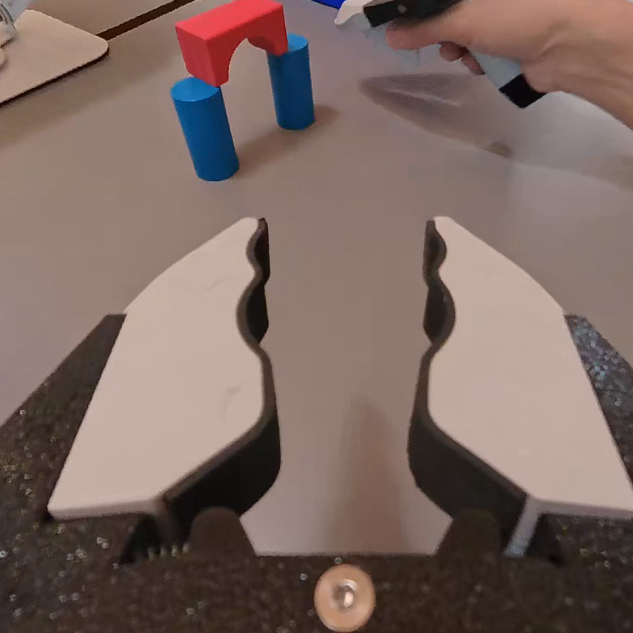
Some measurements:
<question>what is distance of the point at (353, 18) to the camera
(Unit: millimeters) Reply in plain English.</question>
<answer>About 309 mm.</answer>
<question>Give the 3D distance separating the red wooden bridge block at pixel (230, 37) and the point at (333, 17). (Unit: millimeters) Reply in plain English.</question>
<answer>Best guess: 254 mm.</answer>
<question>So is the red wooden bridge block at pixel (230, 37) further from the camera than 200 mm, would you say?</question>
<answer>yes</answer>
